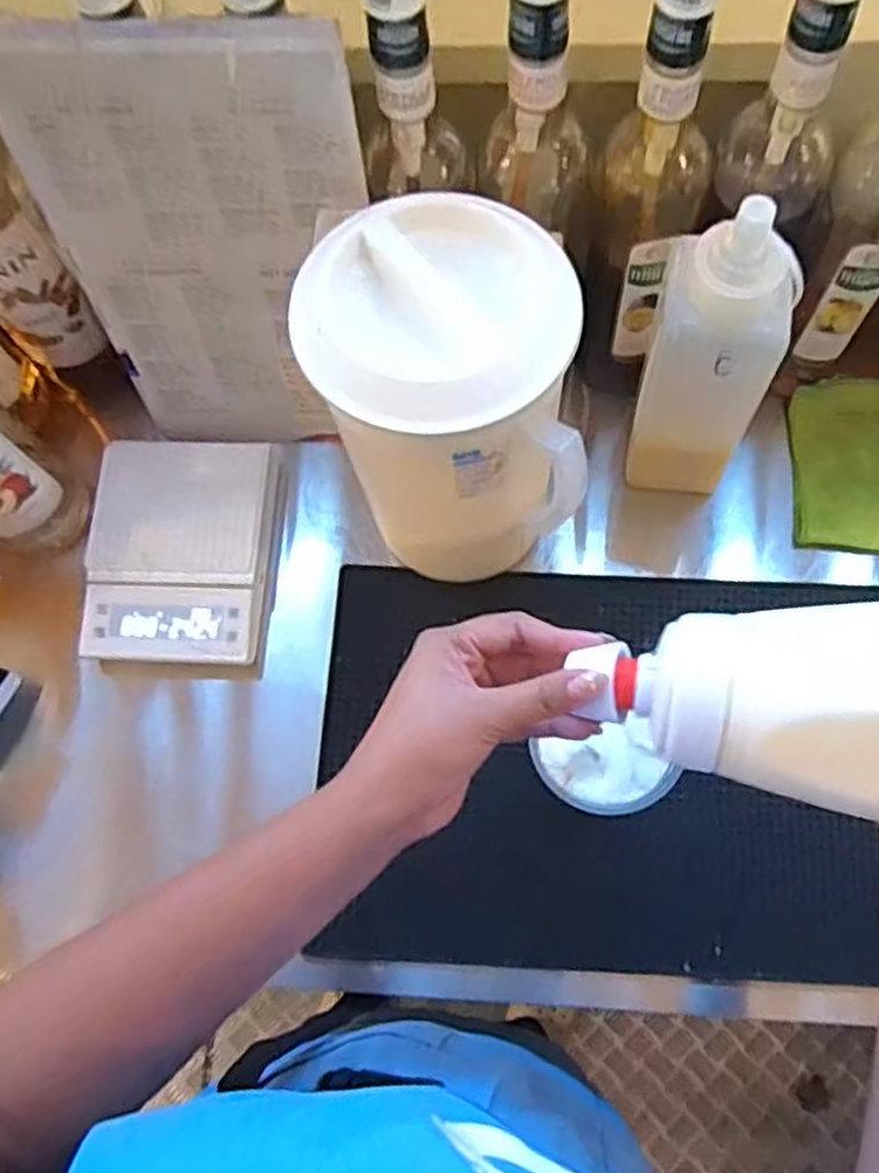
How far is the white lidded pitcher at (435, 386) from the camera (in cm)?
53.7
